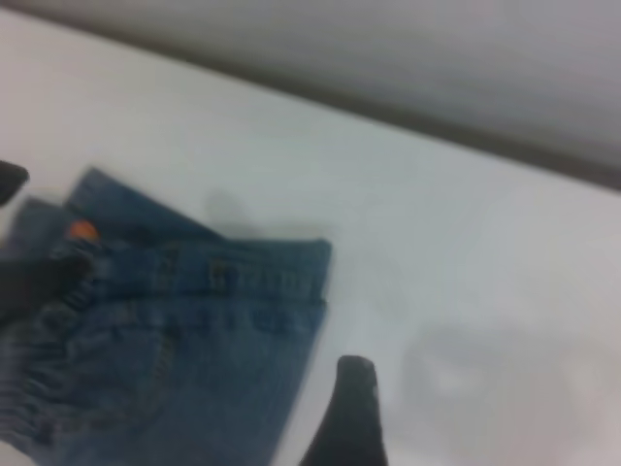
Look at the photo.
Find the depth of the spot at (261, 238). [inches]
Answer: I'd estimate 19.7 in.
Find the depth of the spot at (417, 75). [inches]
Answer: I'd estimate 21.5 in.
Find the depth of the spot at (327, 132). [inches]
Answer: I'd estimate 20.6 in.
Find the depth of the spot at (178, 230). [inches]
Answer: I'd estimate 20.2 in.
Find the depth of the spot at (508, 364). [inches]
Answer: I'd estimate 18.0 in.
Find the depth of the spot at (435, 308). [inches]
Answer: I'd estimate 18.6 in.
